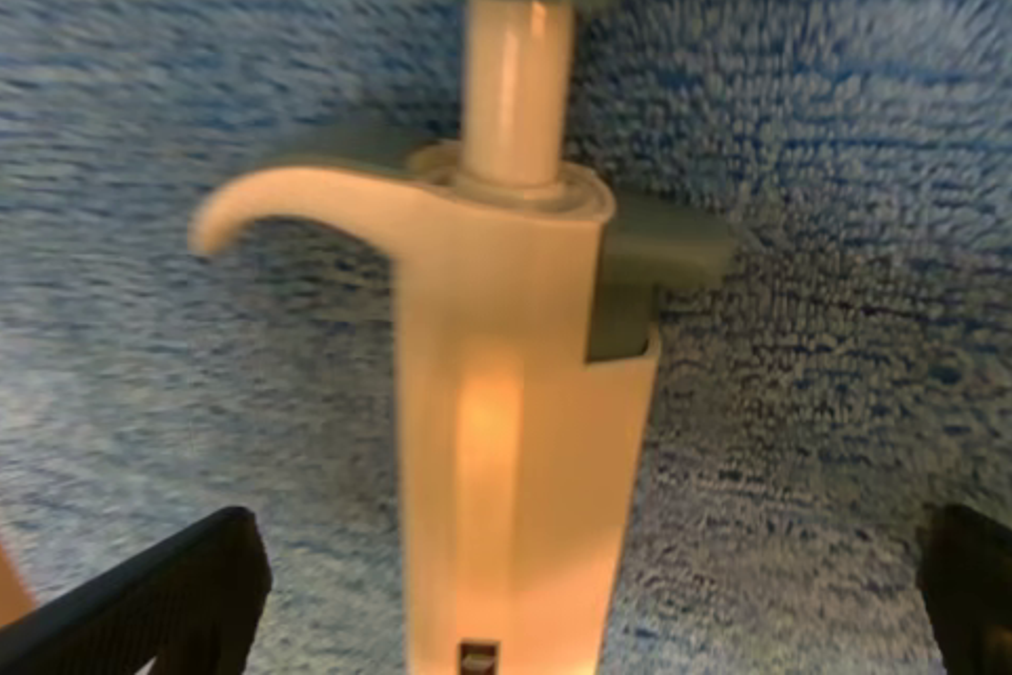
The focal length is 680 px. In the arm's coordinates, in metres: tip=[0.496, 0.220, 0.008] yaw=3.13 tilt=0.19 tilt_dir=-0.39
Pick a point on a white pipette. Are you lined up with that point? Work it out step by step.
White pipette: pixel (518, 446)
Where the gripper would land: (578, 550)
Gap right in the image: about -0.003 m
Gap up in the image: about 0.026 m
Image right, in the arm's axes = (cos(yaw), sin(yaw)) = (cos(3.13), sin(3.13)) = (-1.000, 0.012)
Image up, in the arm's axes = (-sin(yaw), cos(yaw)) = (-0.012, -1.000)
Move = gap right * image right + gap up * image up = -0.003 * (-1.000, 0.012) + 0.026 * (-0.012, -1.000) = (0.003, -0.026) m
Goal = tip + move = (0.496, 0.220) + (0.003, -0.026) = (0.499, 0.194) m
Length of the move = sqrt(0.003^2 + (-0.026)^2) = 0.026 m
Lined up (within 0.02 m)? 0.026 >= 0.02, so no
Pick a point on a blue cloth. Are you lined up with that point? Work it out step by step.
Blue cloth: pixel (970, 234)
Where the gripper would land: (578, 550)
Gap right in the image: about 0.045 m
Gap up in the image: about 0.045 m
Image right, in the arm's axes = (cos(yaw), sin(yaw)) = (cos(3.13), sin(3.13)) = (-1.000, 0.012)
Image up, in the arm's axes = (-sin(yaw), cos(yaw)) = (-0.012, -1.000)
Move = gap right * image right + gap up * image up = 0.045 * (-1.000, 0.012) + 0.045 * (-0.012, -1.000) = (-0.046, -0.044) m
Goal = tip + move = (0.496, 0.220) + (-0.046, -0.044) = (0.450, 0.176) m
Length of the move = sqrt((-0.046)^2 + (-0.044)^2) = 0.064 m
Lined up (within 0.02 m)? 0.064 >= 0.02, so no
